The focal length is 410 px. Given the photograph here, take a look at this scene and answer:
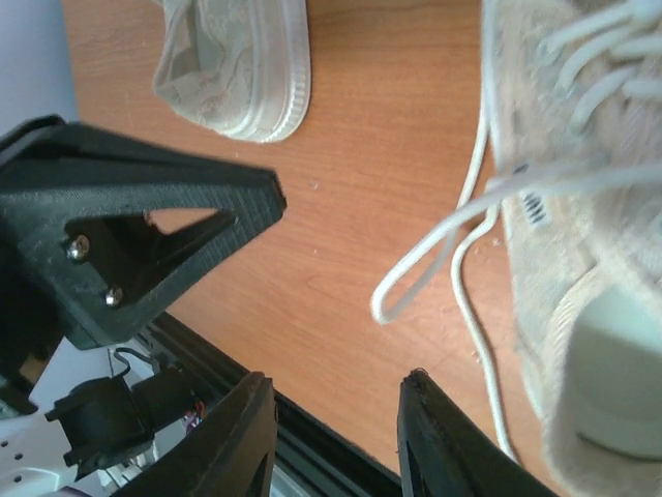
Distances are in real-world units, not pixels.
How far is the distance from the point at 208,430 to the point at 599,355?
0.159 metres

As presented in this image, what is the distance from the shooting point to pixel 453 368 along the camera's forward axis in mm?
250

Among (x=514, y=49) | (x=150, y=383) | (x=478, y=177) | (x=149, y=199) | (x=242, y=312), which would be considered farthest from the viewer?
(x=150, y=383)

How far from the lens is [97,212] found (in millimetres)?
117

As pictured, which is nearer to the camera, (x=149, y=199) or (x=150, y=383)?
(x=149, y=199)

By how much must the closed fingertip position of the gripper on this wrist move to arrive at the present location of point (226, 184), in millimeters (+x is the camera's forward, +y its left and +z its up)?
(30, 34, 53)

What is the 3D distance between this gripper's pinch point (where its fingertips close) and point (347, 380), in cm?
23.2

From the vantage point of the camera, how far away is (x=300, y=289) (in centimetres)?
32.8

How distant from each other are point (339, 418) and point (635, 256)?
0.895 ft

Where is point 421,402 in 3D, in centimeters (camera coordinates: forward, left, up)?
(7.2, -1.6, -2.8)

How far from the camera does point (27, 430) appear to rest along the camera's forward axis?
14.88 inches

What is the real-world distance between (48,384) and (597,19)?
0.854 meters

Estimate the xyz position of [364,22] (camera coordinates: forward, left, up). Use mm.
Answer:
(235, -19, 132)

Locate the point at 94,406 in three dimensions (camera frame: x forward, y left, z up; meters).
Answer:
(0.413, 0.244, -0.163)

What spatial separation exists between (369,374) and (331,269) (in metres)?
0.082

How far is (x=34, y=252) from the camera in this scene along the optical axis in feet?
0.386

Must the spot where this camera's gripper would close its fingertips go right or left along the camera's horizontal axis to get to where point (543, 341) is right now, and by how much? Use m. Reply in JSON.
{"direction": "right", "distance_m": 0.074}

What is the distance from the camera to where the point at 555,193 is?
0.129 metres

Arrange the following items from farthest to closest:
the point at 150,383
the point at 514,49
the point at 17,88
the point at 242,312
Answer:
the point at 17,88, the point at 150,383, the point at 242,312, the point at 514,49

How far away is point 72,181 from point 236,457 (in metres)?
0.094

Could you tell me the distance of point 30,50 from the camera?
54.3 centimetres

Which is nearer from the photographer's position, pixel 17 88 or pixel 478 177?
pixel 478 177

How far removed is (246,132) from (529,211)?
18.7 centimetres

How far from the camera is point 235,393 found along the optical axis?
75mm

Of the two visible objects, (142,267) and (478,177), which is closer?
(142,267)

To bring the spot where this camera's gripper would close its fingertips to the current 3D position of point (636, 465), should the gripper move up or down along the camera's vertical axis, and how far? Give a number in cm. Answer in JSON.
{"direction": "down", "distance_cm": 4.3}

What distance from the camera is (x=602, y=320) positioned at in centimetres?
15.4
